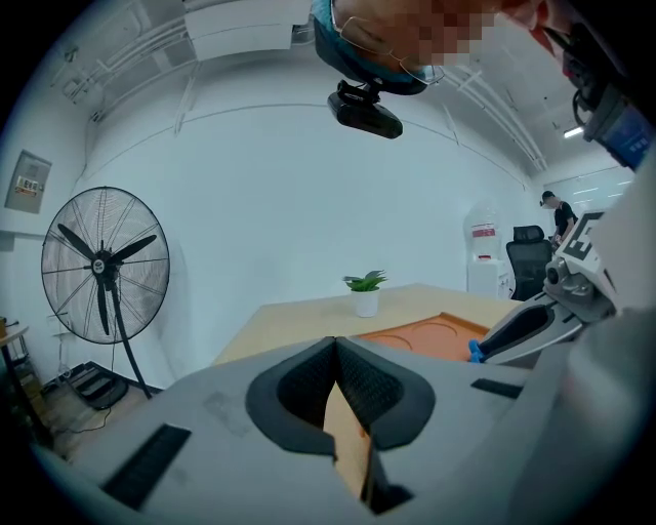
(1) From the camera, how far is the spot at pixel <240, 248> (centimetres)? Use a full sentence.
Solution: The camera sees the spot at pixel <240, 248> at a depth of 75.6 centimetres.
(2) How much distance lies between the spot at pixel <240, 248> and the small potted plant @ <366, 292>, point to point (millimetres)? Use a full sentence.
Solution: Taking depth into account, the spot at pixel <240, 248> and the small potted plant @ <366, 292> are 677 millimetres apart.
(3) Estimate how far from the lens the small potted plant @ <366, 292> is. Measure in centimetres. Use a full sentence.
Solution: The camera is separated from the small potted plant @ <366, 292> by 50.5 centimetres.
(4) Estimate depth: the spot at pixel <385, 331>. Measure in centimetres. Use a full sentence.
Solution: In camera coordinates, the spot at pixel <385, 331> has a depth of 26.7 centimetres.
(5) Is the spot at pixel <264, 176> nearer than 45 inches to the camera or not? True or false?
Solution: True
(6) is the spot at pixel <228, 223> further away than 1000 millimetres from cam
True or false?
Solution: False
